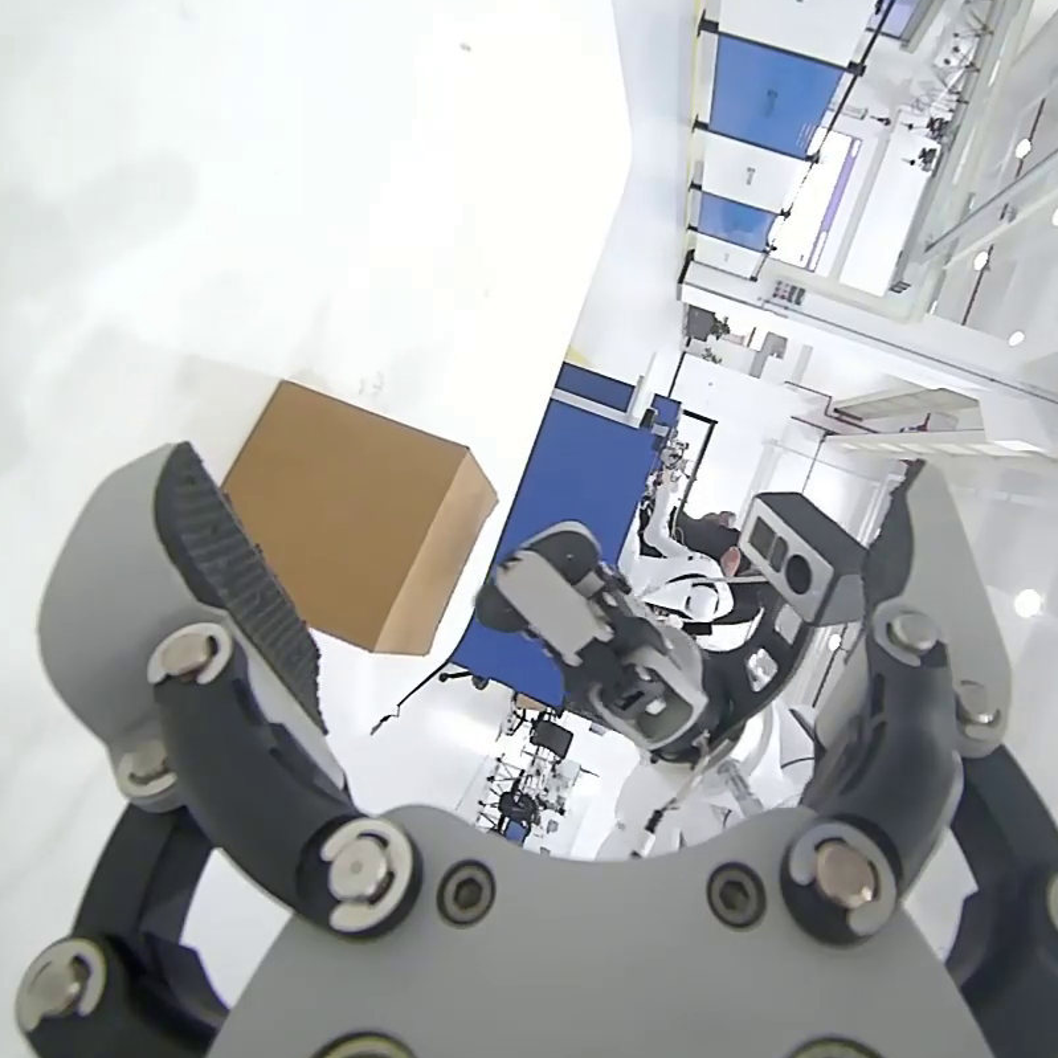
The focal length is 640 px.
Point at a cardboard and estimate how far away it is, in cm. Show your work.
Pixel: (367, 511)
Endpoints: (232, 467), (462, 570)
Span in the image = √((462 − 232)² + (570 − 467)²) = 252 px
Physical span ≈ 10.0 cm
Depth = focal length × physical span / span in the image = 640 × 10.0 / 252 = 25.4 cm
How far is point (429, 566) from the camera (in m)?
0.253
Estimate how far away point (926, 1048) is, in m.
0.046
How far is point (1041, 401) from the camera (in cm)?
566.6
